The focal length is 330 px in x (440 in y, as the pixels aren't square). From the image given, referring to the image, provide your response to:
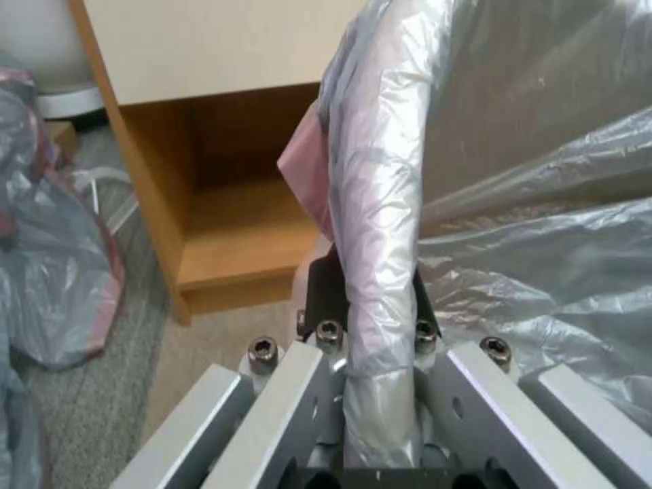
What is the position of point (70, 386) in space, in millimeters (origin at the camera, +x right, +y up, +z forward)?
(-364, -152, 473)

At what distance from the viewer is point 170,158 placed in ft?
1.674

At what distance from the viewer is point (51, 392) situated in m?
0.467

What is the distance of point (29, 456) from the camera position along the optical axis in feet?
1.241

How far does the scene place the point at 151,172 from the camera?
0.435 m

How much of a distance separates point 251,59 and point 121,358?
1.268 feet

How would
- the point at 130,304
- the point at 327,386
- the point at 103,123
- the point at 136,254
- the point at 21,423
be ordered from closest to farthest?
the point at 327,386
the point at 21,423
the point at 130,304
the point at 136,254
the point at 103,123

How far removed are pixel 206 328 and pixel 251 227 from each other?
0.463 ft

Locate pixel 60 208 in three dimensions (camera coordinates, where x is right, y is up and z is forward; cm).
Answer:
(-46.7, 4.9, 58.3)

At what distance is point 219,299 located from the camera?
1.744 ft

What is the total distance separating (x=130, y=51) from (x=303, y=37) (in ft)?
0.576

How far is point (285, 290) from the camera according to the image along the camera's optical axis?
544 millimetres

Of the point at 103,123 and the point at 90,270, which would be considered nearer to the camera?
the point at 90,270

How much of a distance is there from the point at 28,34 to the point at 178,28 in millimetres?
747

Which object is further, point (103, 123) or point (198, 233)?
point (103, 123)

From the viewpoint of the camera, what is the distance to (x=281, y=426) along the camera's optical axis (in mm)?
70

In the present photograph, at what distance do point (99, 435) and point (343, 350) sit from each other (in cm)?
47.7

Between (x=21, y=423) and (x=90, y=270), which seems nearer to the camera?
(x=21, y=423)

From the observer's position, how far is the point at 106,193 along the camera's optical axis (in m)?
0.750

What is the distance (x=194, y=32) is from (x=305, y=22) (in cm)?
11.2

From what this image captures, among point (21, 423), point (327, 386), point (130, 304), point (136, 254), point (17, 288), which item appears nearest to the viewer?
point (327, 386)

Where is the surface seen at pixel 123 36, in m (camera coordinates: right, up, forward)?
(-0.199, 0.154, 0.325)

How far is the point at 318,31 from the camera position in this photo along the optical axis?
1.161 ft
